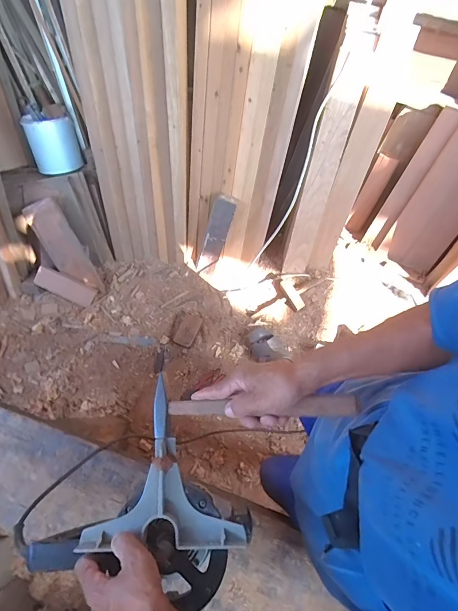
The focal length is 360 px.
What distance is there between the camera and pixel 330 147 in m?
1.12

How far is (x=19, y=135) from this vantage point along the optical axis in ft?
4.50

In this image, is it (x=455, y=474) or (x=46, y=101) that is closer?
(x=455, y=474)

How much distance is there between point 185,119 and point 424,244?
1.10m

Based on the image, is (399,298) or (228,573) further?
(399,298)

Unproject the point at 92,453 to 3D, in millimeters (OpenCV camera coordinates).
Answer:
(-266, 288, 693)

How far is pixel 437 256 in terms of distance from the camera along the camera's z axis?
1497 mm

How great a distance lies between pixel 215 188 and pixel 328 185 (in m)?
0.39

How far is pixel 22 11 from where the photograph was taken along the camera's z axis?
1152 millimetres

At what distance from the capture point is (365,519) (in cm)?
37.4

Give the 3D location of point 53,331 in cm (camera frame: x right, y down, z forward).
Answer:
(-67.1, 9.8, 136.4)

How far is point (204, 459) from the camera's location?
124.6 centimetres

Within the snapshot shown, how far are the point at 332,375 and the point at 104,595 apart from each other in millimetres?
369

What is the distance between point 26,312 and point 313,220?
1.16 meters

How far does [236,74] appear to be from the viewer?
3.091 ft

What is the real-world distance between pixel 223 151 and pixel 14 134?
0.85 meters

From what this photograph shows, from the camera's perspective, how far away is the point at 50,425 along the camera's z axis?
2.351 ft

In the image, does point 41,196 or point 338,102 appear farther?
point 41,196

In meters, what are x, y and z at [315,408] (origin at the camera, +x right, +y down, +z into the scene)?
(0.111, 0.132, 0.456)

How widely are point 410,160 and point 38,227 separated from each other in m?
1.45

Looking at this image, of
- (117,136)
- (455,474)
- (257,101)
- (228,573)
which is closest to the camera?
(455,474)

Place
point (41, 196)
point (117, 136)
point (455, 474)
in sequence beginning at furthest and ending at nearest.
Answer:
point (41, 196)
point (117, 136)
point (455, 474)

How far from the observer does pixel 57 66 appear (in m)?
1.19
